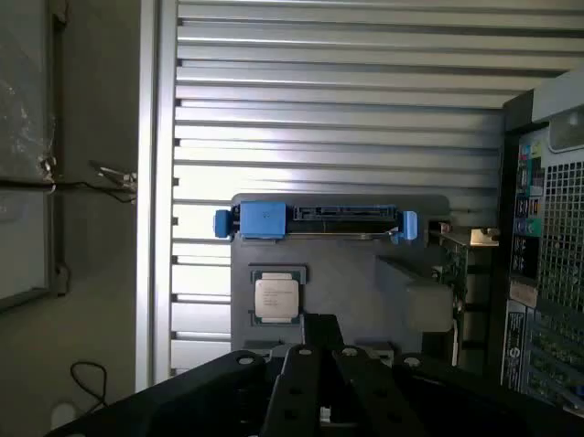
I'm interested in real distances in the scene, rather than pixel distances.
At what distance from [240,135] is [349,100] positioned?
116 mm

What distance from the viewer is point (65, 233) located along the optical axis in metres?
1.230

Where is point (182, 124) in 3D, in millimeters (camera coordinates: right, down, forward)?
(-112, -96, 369)

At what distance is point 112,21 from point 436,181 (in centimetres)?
126.3

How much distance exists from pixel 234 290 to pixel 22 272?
1.059m

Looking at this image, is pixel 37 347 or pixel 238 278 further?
pixel 37 347

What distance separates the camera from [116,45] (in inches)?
46.59

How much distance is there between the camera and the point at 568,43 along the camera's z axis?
0.356 m

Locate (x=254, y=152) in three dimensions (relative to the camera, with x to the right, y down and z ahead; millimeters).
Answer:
(-38, -67, 367)

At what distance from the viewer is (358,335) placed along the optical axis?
0.359 m

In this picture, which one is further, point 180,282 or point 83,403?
point 83,403

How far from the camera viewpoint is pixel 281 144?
36.6 cm

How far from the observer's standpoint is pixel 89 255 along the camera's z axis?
1.230 metres

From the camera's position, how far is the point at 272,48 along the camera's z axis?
14.35 inches

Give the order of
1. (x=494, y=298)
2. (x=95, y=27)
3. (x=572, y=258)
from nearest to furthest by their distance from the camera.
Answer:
(x=572, y=258) < (x=494, y=298) < (x=95, y=27)

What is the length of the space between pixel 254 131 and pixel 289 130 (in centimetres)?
3.6

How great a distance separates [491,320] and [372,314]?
117 millimetres

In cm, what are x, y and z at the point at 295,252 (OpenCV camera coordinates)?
(0.3, 3.4, 36.0)

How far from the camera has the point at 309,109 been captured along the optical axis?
36.5cm

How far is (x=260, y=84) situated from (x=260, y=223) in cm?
21.3

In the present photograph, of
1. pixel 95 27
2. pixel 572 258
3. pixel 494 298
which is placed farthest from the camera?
pixel 95 27

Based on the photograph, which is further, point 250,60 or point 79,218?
point 79,218

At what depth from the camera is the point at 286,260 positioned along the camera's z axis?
0.360 m
